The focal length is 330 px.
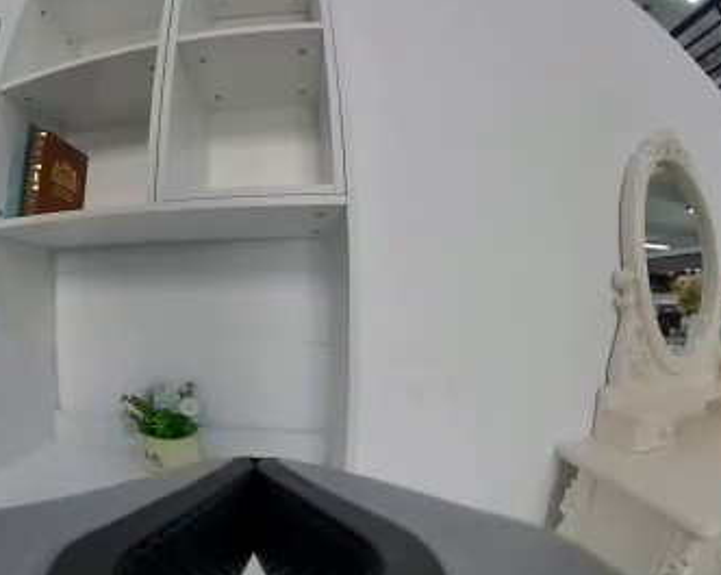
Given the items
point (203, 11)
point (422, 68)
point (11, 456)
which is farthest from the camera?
point (422, 68)

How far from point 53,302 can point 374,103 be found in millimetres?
933

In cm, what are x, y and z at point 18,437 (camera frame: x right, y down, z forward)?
(-70.4, 33.1, 40.9)

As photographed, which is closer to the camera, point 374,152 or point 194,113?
point 194,113

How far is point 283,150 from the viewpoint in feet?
2.29

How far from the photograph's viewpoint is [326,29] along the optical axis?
48.0cm

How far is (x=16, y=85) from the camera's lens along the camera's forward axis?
1.198 feet

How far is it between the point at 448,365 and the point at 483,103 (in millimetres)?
654

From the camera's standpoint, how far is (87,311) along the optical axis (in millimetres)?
594

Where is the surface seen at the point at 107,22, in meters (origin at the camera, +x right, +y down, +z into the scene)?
(-0.610, -0.739, 0.562)

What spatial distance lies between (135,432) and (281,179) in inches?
26.69

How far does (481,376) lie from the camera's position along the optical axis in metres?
0.77

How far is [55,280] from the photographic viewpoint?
1.892 ft

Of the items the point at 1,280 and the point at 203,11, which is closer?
the point at 1,280

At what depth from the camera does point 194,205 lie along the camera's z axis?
42.6cm

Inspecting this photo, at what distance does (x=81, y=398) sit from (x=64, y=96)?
28.41 inches

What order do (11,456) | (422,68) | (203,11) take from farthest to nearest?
(422,68)
(203,11)
(11,456)

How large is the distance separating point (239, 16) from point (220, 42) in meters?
0.37

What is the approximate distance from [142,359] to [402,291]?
60.9 cm

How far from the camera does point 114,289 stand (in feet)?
2.00

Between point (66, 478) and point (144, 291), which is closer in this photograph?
point (66, 478)

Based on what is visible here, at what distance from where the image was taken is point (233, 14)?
0.67 m

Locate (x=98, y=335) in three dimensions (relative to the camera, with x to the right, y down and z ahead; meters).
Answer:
(-0.601, 0.112, 0.596)
